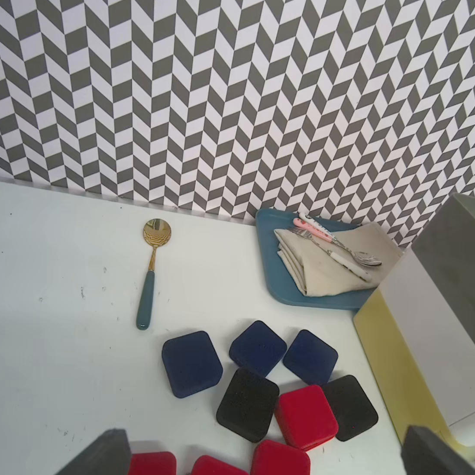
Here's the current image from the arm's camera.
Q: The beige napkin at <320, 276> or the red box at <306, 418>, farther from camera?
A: I think the beige napkin.
